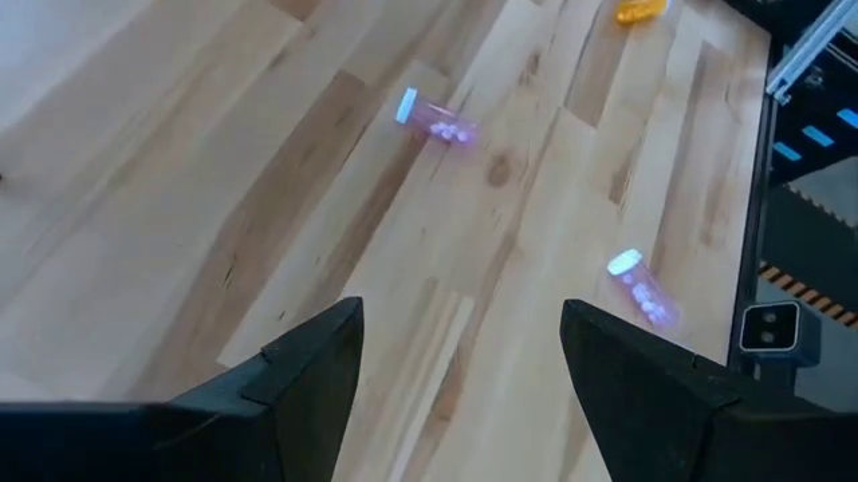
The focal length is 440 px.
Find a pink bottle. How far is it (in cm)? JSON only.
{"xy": [421, 114], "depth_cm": 35.1}
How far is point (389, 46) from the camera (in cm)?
36.2
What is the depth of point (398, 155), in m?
0.333
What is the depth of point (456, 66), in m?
0.378
